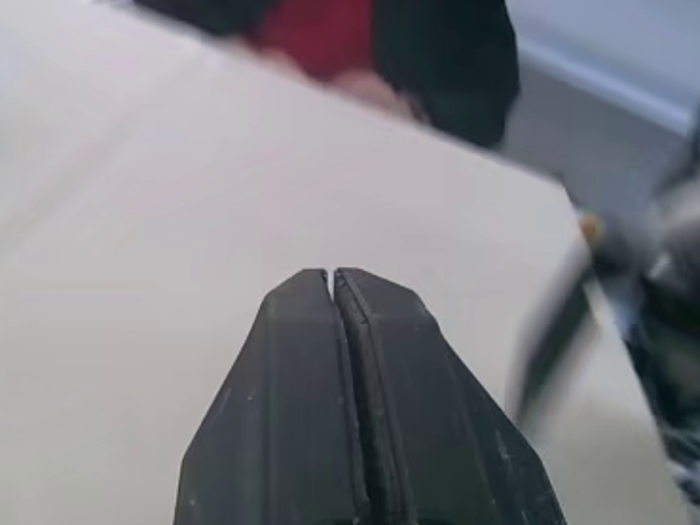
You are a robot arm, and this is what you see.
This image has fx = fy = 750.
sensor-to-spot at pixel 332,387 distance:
6.9 cm
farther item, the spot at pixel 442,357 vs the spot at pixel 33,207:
the spot at pixel 33,207
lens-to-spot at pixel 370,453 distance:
6.4 cm
